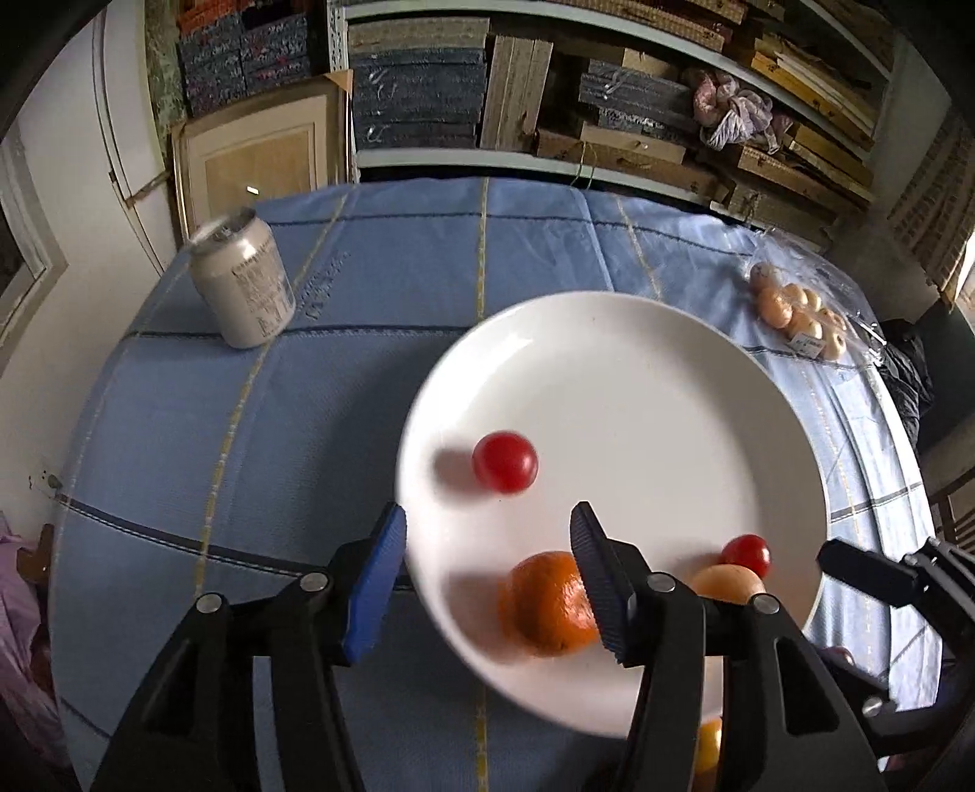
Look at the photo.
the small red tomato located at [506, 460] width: 3.0cm.
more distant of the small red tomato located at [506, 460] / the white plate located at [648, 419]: The white plate.
